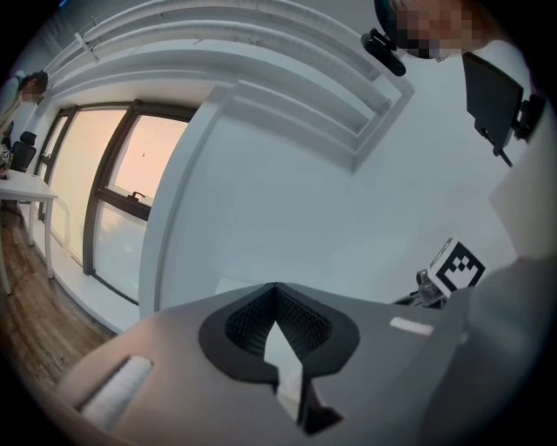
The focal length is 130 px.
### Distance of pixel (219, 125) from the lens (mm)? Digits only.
592

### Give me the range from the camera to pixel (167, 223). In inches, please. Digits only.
20.3

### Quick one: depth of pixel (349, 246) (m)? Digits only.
0.669

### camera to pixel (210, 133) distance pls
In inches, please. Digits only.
22.9

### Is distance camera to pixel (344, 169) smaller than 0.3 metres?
Nope.

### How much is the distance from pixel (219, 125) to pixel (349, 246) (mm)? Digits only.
982

